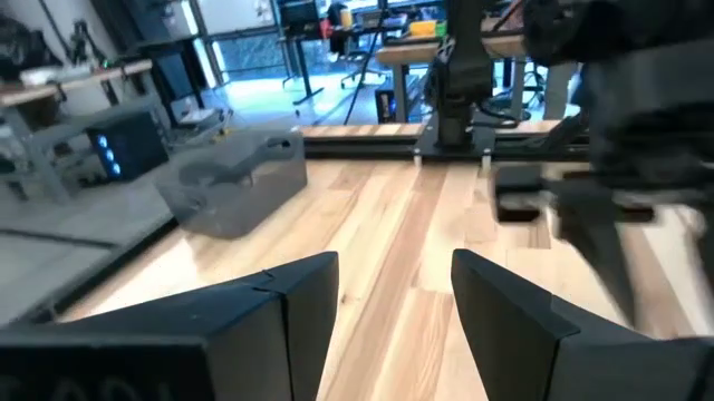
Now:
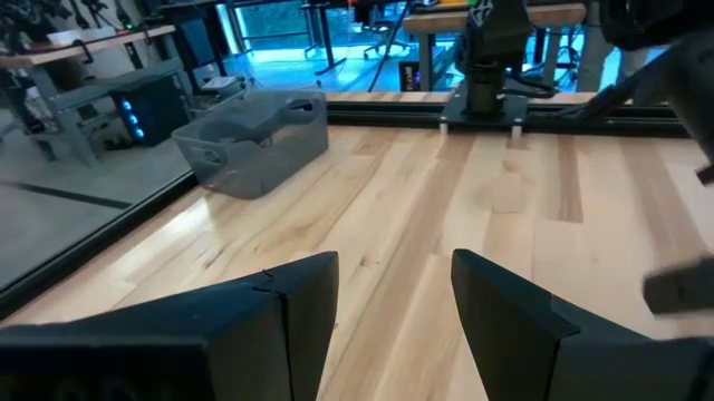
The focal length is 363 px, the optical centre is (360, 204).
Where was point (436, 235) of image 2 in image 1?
[414, 268]
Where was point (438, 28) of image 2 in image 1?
[410, 59]
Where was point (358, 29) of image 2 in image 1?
[334, 59]
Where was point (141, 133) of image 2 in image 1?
[117, 169]
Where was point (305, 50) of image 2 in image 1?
[282, 81]
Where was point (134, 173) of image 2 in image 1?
[111, 210]
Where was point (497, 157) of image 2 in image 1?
[468, 187]
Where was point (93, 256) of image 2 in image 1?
[70, 307]
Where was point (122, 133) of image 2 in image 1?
[97, 170]
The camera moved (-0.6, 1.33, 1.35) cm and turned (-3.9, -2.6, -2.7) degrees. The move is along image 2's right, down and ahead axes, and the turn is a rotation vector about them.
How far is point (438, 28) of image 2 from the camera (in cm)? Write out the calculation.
In image 1: (410, 59)
Lens distortion: small
Corrected for the turn = (410, 59) rotated by (3.9, 2.6, 2.7) degrees = (436, 31)
Disparity in y = 31 − 28 = 3 px, too small to triangulate
Estimated depth ≈ 172.5 cm
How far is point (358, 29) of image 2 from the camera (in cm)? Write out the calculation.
In image 1: (334, 59)
Lens distortion: small
Corrected for the turn = (334, 59) rotated by (3.9, 2.6, 2.7) degrees = (358, 29)
Disparity in x = 358 − 358 = 0 px, too small to triangulate
Estimated depth ≈ 457.3 cm
